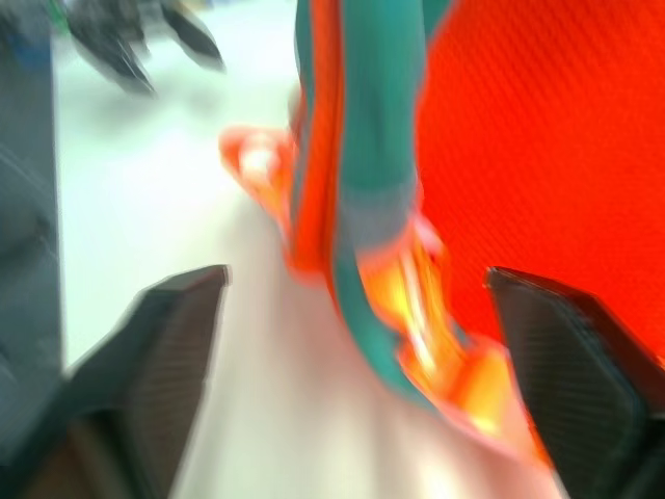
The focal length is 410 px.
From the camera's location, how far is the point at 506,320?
94mm

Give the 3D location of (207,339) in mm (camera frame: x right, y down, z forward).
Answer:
(-26, 19, 87)

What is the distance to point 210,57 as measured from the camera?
1.194 feet

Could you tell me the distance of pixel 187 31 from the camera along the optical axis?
34.8 cm

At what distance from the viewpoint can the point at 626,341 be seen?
6.5 cm

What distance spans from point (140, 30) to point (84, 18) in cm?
4.1

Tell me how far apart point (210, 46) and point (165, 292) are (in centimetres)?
34.7

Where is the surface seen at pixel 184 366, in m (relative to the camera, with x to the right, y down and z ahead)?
(-0.026, 0.021, 0.073)

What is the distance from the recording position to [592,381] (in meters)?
0.06

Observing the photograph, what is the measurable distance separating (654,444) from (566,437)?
16 mm

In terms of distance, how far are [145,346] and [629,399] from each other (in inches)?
2.81

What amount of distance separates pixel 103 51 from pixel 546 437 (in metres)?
0.39

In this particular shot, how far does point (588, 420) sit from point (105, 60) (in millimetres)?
395

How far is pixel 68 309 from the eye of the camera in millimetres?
256

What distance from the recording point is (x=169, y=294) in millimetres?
76

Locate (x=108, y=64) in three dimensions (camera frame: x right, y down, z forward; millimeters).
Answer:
(-181, -153, 336)

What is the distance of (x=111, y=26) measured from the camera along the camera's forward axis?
325 millimetres

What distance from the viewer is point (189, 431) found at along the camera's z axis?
3.05 inches
